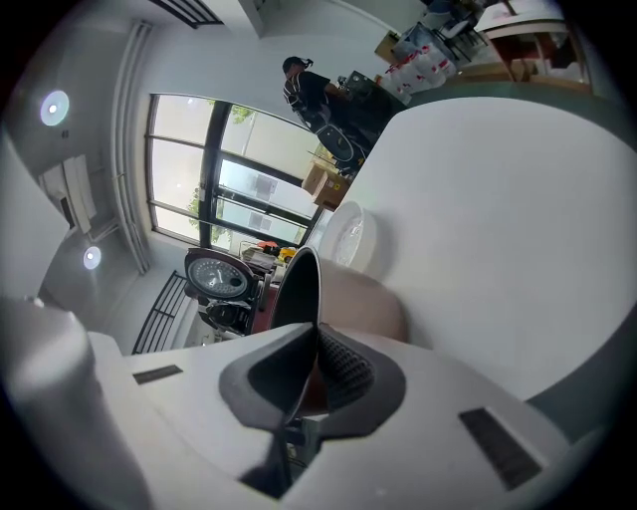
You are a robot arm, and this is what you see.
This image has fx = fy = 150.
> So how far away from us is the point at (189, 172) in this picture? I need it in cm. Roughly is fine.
237 centimetres
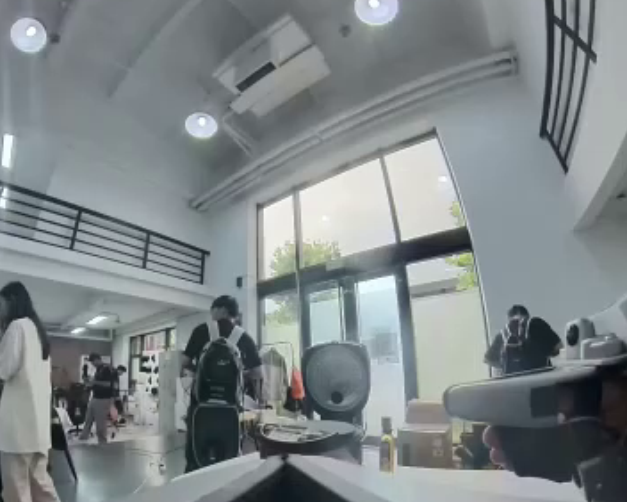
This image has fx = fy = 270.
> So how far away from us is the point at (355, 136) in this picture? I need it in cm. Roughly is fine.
448 centimetres
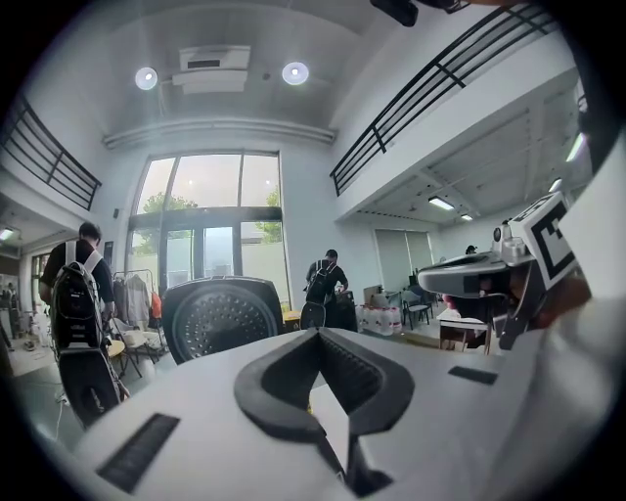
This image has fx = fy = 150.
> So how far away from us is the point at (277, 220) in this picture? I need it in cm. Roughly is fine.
319 centimetres
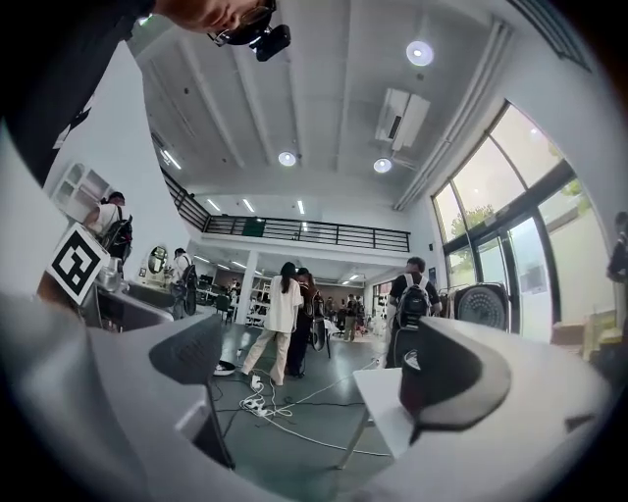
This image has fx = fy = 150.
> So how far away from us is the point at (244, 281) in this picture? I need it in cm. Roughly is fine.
427 centimetres
